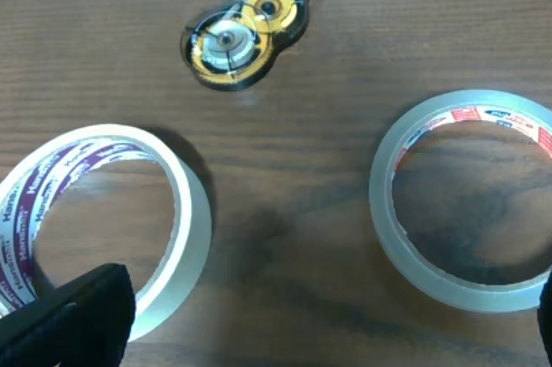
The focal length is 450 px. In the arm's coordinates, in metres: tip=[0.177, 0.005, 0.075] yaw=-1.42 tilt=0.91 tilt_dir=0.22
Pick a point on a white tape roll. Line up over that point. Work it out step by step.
White tape roll: pixel (93, 146)
Going straight down, the gripper lands at: (349, 315)
Offset right in the image ≈ -0.114 m
Offset up in the image ≈ 0.069 m
Image right, in the arm's axes = (cos(yaw), sin(yaw)) = (cos(-1.42), sin(-1.42)) = (0.150, -0.989)
Image up, in the arm's axes = (-sin(yaw), cos(yaw)) = (0.989, 0.150)
Move = offset right × image right + offset up × image up = -0.114 × (0.150, -0.989) + 0.069 × (0.989, 0.150) = (0.051, 0.123) m
Target = tip + move = (0.177, 0.005) + (0.051, 0.123) = (0.228, 0.128) m
Length of the move = √(0.051² + 0.123²) = 0.133 m
Already lined up (within 0.02 m)? 0.133 ≥ 0.02, so no
